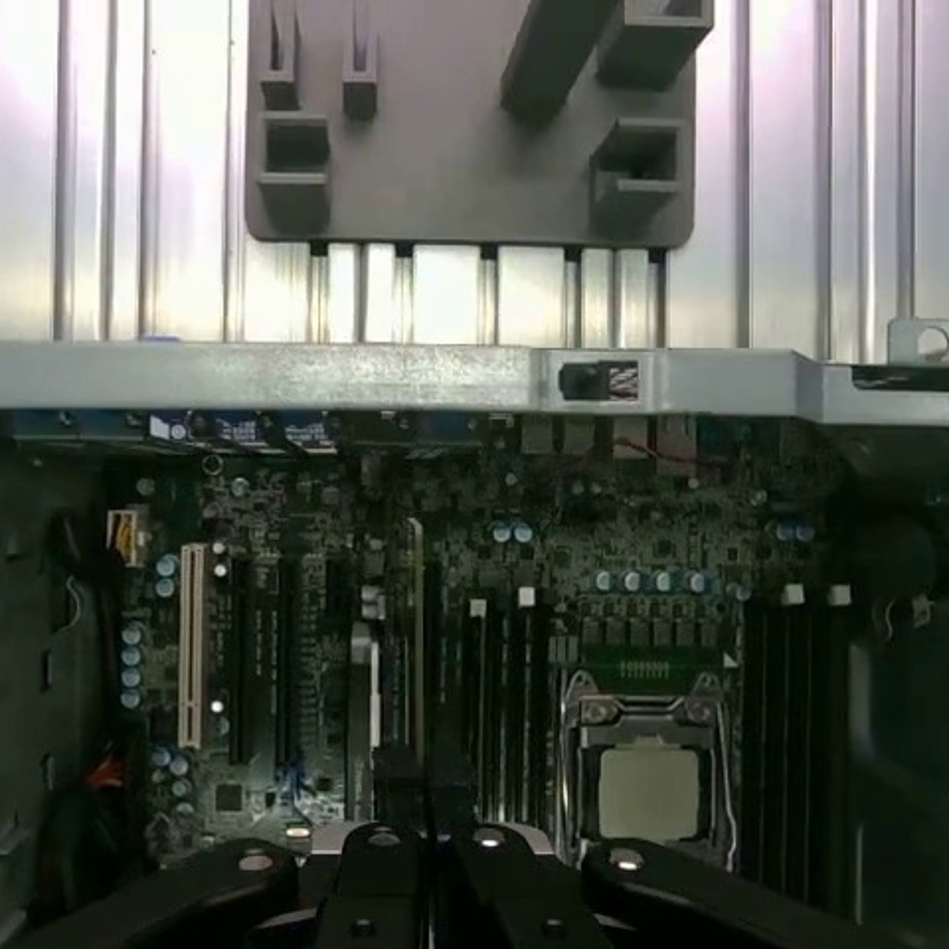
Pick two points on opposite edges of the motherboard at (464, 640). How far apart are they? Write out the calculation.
Real span ≈ 27.1 cm
Endpoints: (121, 639), (741, 641)
Span in the image = √((741 − 121)² + (641 − 639)²) = 620 px
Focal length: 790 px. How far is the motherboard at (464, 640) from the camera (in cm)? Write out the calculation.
Depth = focal length × real span ÷ span in the image = 790 × 27.1 ÷ 620 = 34.5 cm
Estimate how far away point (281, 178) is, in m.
0.32
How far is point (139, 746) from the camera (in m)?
0.33
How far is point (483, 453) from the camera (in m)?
0.34
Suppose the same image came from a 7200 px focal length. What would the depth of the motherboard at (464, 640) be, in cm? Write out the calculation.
Depth = focal length × real span ÷ span in the image = 7200 × 27.1 ÷ 620 = 314.7 cm
